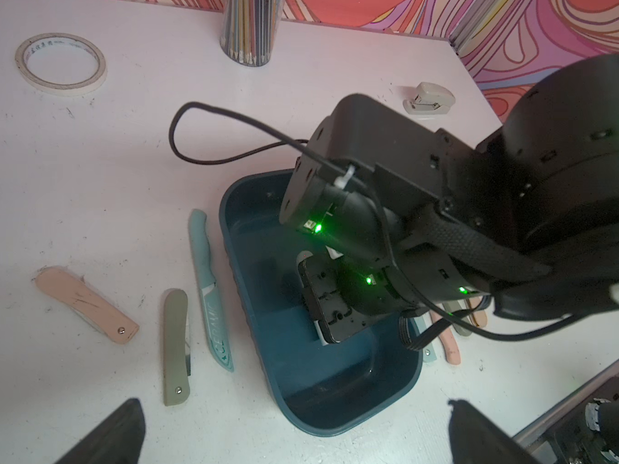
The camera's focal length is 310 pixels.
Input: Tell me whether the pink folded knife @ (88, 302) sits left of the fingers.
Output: Yep.
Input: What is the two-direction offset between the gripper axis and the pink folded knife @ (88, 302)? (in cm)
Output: 18.8 cm to the left / 8.6 cm down.
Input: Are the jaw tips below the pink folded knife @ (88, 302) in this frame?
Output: Yep.
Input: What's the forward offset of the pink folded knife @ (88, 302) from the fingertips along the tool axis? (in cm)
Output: Approximately 16.6 cm.
